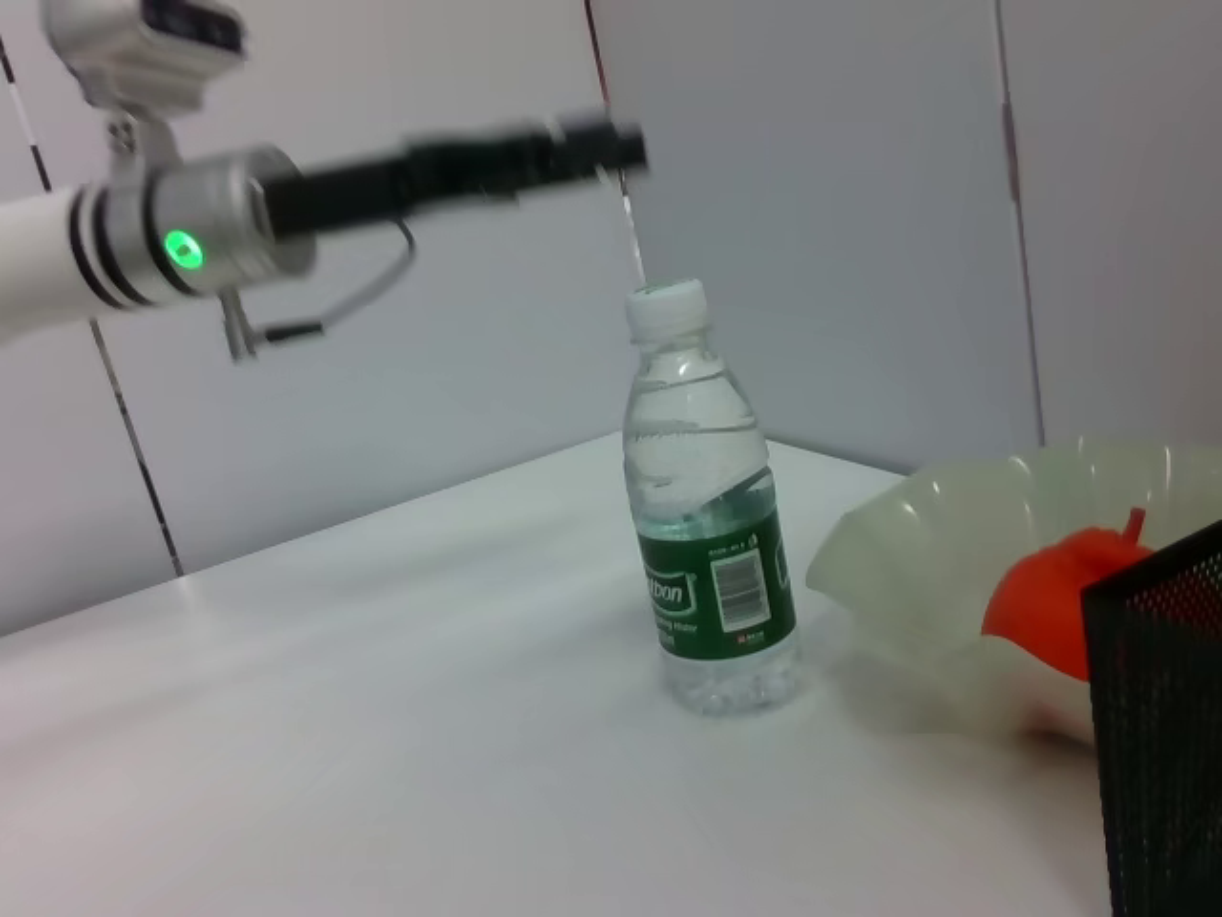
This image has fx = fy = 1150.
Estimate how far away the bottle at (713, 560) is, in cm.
46.8
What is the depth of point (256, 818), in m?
0.48
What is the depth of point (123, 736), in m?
0.58
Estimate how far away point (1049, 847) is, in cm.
36.7
